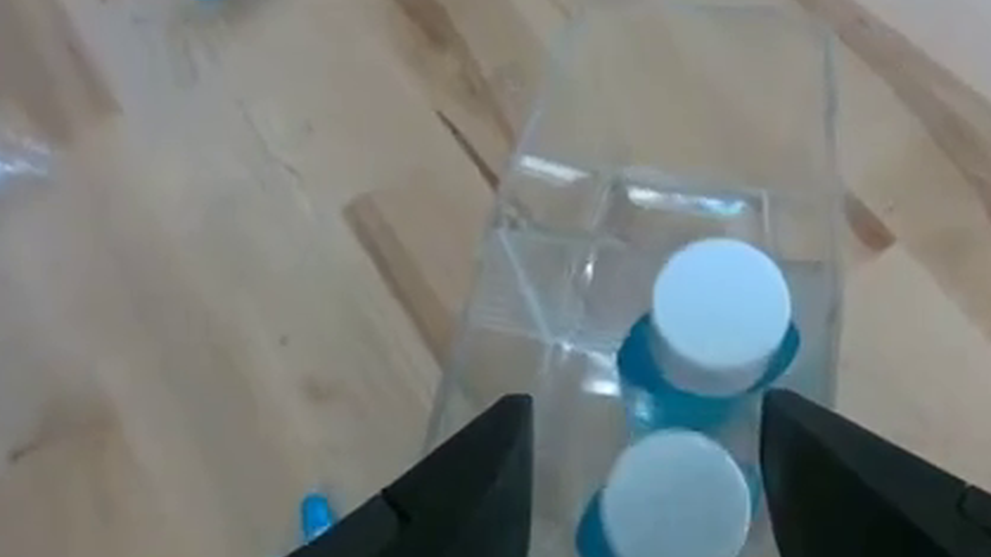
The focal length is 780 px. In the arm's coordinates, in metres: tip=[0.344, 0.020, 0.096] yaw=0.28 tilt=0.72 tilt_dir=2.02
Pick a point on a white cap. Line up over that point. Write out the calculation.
White cap: at (674, 506)
Spot straight below the gripper: (667, 446)
Offset right in the image ≈ 0.001 m
Offset up in the image ≈ -0.009 m
Image right, in the arm's axes = (cos(yaw), sin(yaw)) = (cos(0.28), sin(0.28)) = (0.961, 0.276)
Image up, in the arm's axes = (-sin(yaw), cos(yaw)) = (-0.276, 0.961)
Move = offset right · image right + offset up · image up = 0.001 · (0.961, 0.276) + (-0.009) · (-0.276, 0.961) = (0.003, -0.008) m
New position = tip + move = (0.344, 0.020) + (0.003, -0.008) = (0.347, 0.012) m
Length of the move = √(0.003² + (-0.008)²) = 0.009 m
Lined up before the move (within 0.02 m)? 0.009 < 0.02, so yes
